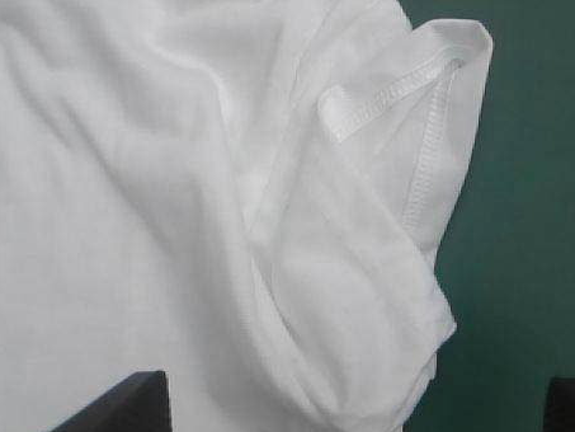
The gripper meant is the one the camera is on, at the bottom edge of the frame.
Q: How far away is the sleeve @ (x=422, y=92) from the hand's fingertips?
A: 0.175 meters
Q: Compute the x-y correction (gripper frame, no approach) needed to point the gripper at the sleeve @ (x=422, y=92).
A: right: 0.028 meters and up: 0.044 meters
